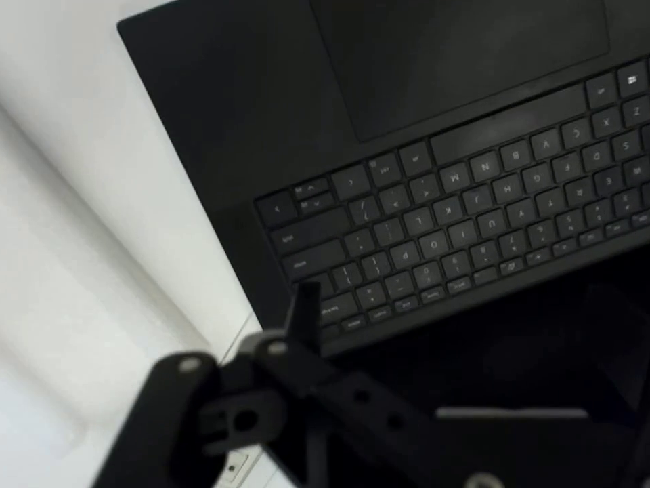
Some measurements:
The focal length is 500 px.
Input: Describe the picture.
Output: A black laptop, seen upside down, sits open on a white surface, with a black robotic gripper reaching in from the bottom.
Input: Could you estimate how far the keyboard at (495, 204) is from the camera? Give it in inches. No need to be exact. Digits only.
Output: 12
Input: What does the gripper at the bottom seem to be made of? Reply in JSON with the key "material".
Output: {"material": "black plastic with metal screws"}
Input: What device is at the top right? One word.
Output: Laptop
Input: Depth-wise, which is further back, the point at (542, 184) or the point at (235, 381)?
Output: point at (542, 184)
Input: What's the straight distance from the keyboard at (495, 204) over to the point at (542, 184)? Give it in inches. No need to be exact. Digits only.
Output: 1
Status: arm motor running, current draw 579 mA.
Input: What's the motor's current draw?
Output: 579 mA
